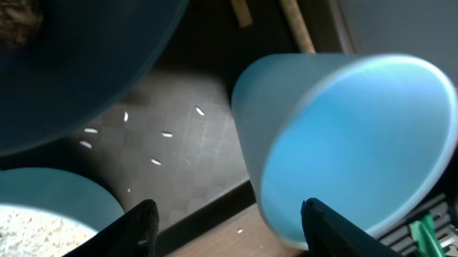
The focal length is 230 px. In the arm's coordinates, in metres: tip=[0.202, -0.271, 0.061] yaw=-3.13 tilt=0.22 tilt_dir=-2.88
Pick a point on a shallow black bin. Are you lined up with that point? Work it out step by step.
Shallow black bin: pixel (74, 71)
Spot straight below the gripper: (208, 140)
Offset right in the picture ≈ -0.067 m
Offset up in the picture ≈ 0.049 m
Picture right, in the arm's axes = (cos(yaw), sin(yaw)) = (cos(-3.13), sin(-3.13)) = (-1.000, -0.012)
Picture up, in the arm's axes = (-sin(yaw), cos(yaw)) = (0.012, -1.000)
Move = offset right × picture right + offset up × picture up = -0.067 × (-1.000, -0.012) + 0.049 × (0.012, -1.000) = (0.068, -0.048) m
Goal = tip + move = (0.202, -0.271) + (0.068, -0.048) = (0.270, -0.319) m
Length of the move = √(0.068² + (-0.048)²) = 0.083 m
Lined up (within 0.02 m)? 0.083 ≥ 0.02, so no
